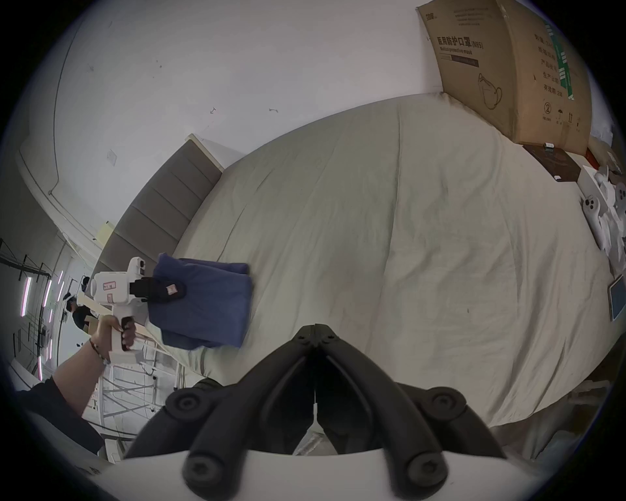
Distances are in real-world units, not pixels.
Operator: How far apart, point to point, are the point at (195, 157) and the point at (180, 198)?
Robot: 32.8cm
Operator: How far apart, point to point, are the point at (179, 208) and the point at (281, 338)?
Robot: 99.3cm
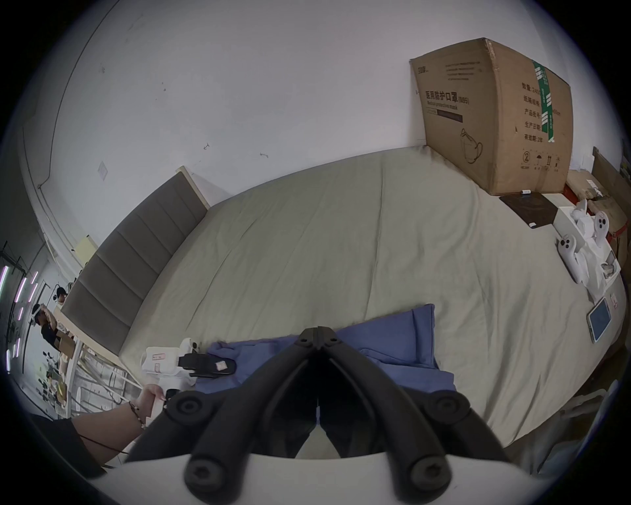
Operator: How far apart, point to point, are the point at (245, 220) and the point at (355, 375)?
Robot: 79.1cm
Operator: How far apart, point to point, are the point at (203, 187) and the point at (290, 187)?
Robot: 75.2cm
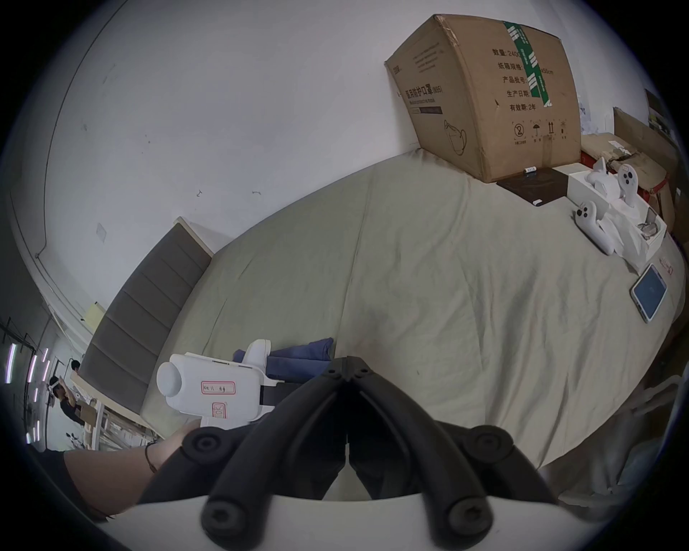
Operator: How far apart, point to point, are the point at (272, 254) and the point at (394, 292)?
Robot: 50.4cm
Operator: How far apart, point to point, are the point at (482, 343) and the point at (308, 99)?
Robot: 111.7cm
